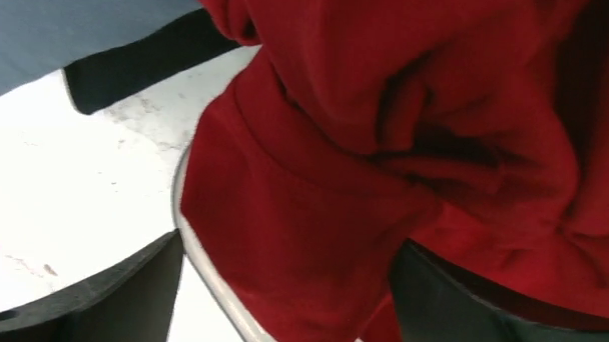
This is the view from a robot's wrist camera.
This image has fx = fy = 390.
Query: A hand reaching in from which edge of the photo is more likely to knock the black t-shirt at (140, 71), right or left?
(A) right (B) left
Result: (B)
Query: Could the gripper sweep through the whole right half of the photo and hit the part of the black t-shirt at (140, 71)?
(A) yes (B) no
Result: (B)
